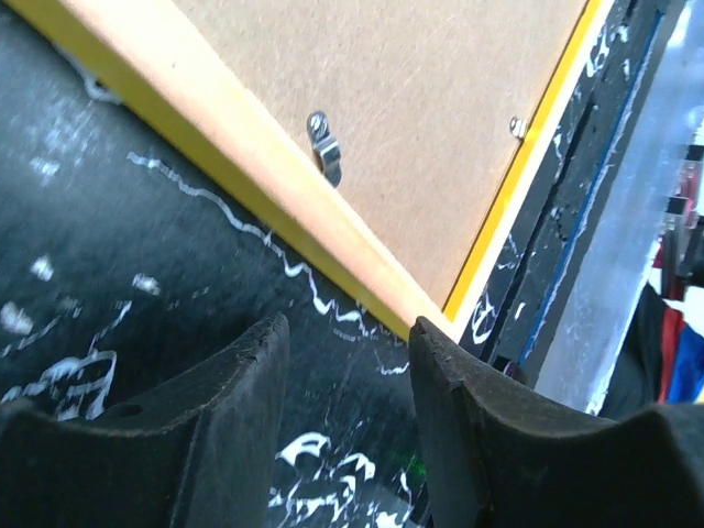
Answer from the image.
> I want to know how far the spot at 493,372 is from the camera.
98 mm
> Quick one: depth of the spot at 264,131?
112 mm
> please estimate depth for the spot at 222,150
106 mm
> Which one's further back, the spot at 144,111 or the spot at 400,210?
The spot at 400,210
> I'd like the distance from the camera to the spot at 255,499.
108 mm
